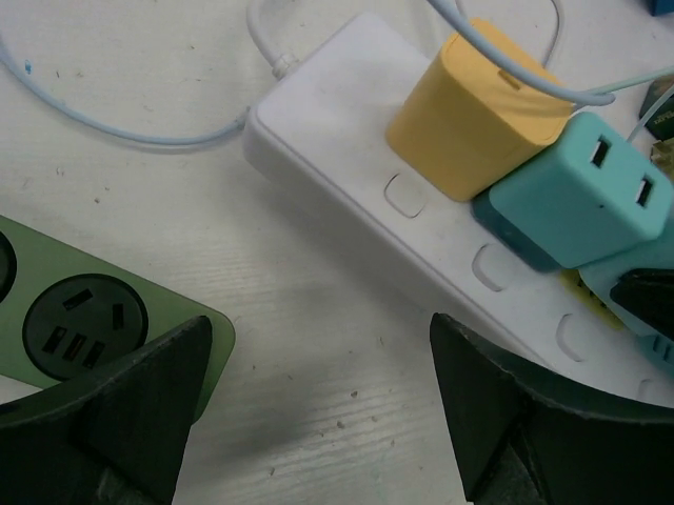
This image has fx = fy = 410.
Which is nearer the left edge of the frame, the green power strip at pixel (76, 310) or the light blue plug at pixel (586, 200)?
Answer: the green power strip
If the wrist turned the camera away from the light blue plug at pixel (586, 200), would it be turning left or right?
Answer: left
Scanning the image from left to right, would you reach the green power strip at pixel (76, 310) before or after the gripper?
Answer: before
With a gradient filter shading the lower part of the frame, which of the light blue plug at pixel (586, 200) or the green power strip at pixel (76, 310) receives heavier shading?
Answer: the green power strip
